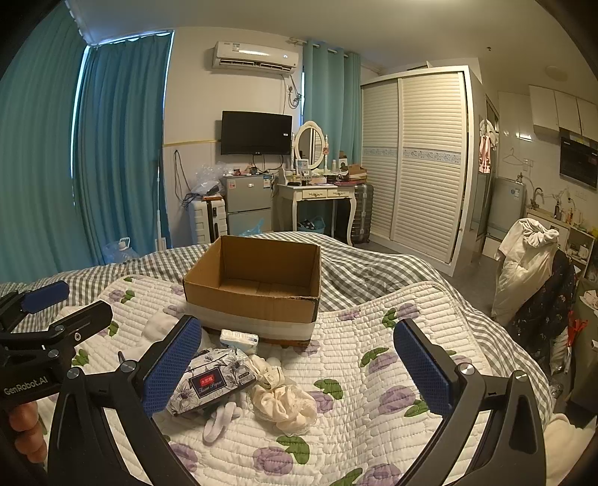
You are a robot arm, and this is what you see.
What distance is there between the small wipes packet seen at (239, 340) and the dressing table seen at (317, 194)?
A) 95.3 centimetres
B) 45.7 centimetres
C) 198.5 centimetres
C
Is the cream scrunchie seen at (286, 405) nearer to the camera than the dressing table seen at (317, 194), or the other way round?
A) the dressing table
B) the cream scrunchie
B
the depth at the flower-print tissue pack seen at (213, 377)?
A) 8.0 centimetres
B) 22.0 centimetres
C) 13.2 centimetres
B
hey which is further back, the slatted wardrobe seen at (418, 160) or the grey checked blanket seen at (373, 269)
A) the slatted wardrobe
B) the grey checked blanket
A
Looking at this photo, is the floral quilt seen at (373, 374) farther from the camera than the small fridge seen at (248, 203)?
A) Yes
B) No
B
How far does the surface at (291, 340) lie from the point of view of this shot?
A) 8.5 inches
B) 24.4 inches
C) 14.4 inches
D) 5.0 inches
C
